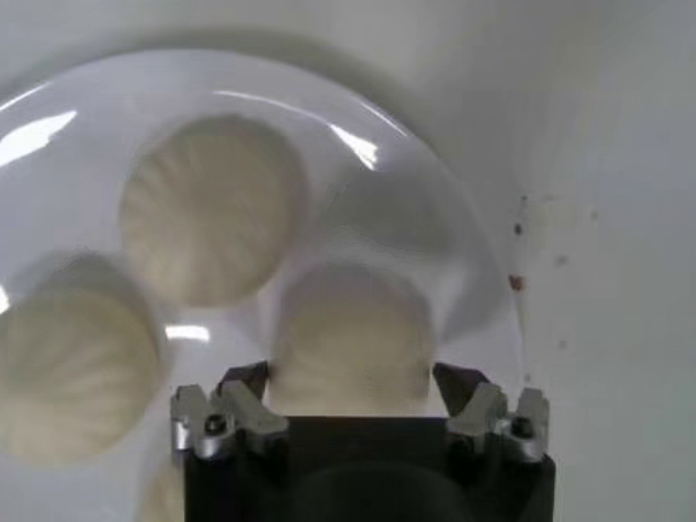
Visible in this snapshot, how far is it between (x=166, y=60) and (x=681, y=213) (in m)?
0.29

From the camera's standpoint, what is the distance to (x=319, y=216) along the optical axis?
0.775ft

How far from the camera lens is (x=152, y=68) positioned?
213 millimetres

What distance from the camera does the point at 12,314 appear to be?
20.8cm

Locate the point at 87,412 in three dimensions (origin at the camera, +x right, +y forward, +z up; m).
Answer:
(-0.123, 0.212, -0.071)

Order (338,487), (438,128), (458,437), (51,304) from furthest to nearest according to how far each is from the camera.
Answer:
(438,128), (51,304), (458,437), (338,487)

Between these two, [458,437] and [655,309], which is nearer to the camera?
[458,437]

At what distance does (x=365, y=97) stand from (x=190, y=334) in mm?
148

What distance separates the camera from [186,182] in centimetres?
21.8

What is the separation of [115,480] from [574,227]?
274mm

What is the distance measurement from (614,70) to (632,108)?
2.3 cm

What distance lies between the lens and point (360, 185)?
9.23 inches

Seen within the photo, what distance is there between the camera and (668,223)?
0.875ft

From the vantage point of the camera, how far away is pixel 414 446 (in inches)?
5.91

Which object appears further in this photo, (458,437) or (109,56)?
(109,56)

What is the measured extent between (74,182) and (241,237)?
0.273 ft

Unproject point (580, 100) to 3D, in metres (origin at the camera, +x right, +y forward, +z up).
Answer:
(0.126, 0.255, 0.087)

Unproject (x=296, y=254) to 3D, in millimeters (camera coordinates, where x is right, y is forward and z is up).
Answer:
(-26, 237, 3)

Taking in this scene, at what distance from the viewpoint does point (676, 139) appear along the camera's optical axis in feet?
0.87

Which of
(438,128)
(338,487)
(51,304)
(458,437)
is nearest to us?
(338,487)

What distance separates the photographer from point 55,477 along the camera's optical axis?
0.733ft

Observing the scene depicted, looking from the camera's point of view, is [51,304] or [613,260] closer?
[51,304]

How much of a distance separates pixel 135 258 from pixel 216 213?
4.6 cm
